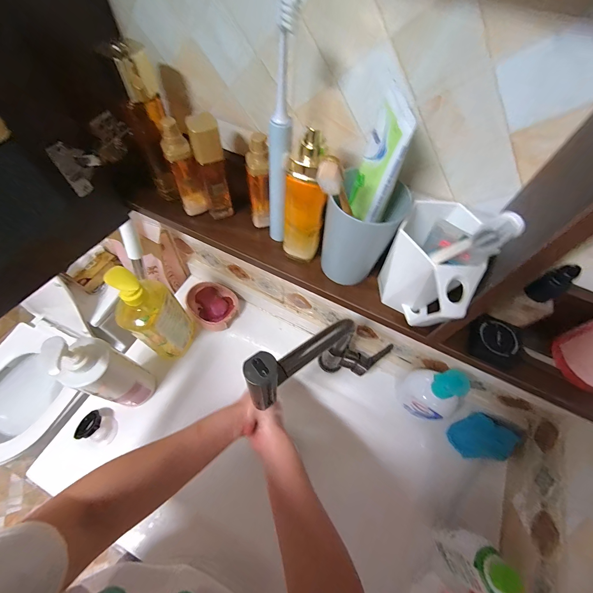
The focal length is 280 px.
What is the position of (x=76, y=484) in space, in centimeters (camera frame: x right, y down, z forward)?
(-25.2, 21.6, 32.2)

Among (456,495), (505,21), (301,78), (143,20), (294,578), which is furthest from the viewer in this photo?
(456,495)

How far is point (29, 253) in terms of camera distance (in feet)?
1.050

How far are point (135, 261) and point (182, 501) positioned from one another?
0.463m

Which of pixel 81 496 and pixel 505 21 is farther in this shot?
pixel 81 496

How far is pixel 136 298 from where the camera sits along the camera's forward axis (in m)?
0.442

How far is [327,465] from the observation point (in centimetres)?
57.9

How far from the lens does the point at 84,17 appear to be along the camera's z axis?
338 millimetres

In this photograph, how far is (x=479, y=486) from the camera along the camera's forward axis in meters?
0.517

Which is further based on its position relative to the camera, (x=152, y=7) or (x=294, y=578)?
(x=294, y=578)

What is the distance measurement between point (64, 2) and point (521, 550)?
3.163 ft

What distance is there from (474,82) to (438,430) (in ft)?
1.870

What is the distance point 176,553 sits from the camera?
0.479 m

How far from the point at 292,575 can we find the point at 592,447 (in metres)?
0.458

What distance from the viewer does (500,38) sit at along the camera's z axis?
18.3cm

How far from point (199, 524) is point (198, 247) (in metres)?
0.534

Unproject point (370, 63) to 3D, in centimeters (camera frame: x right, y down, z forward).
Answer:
(5.9, -18.6, 22.4)

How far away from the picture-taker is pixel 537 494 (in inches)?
18.30

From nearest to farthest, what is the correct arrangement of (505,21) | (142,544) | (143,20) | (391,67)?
(505,21) → (391,67) → (143,20) → (142,544)

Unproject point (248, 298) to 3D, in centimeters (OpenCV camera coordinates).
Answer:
(-11.6, 0.4, 68.1)

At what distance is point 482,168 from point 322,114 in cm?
15.5

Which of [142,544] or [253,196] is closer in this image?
[253,196]

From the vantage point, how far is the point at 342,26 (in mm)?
214
